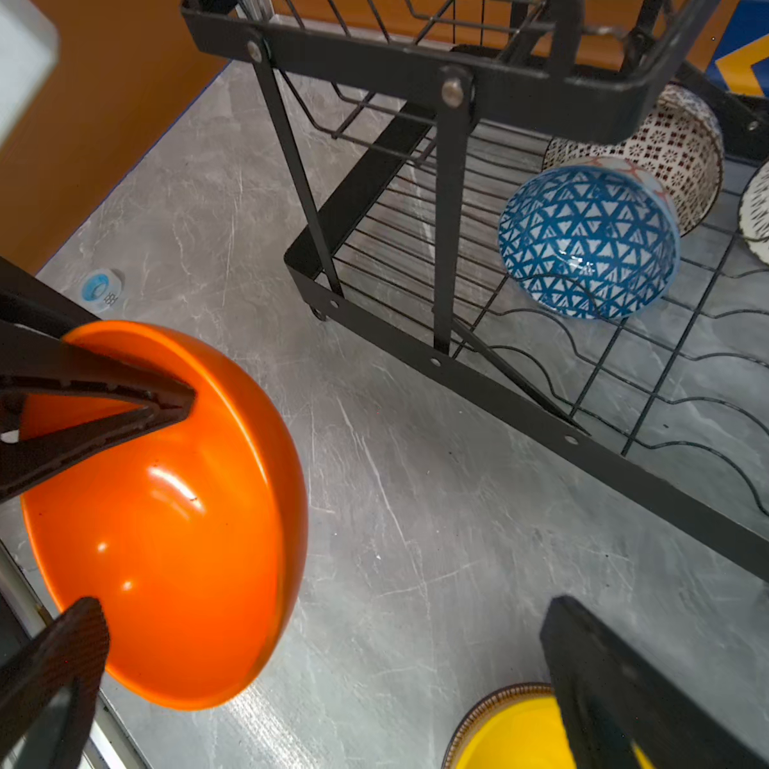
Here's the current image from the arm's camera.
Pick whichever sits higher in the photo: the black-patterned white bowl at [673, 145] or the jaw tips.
The black-patterned white bowl at [673, 145]
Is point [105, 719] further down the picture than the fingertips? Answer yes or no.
Yes
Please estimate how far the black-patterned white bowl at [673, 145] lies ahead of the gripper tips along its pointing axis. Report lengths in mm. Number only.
254
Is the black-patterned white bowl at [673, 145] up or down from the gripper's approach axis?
up
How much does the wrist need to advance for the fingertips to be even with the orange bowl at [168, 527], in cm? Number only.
6.6
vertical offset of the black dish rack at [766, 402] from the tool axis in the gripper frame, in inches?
down: 2.3
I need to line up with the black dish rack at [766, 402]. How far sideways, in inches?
right: 11.6
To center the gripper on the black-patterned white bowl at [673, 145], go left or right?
right
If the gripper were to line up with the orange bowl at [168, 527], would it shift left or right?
left
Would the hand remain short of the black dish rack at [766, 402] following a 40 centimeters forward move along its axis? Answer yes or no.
No
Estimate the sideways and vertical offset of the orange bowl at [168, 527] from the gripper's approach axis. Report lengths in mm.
left: 67, down: 40
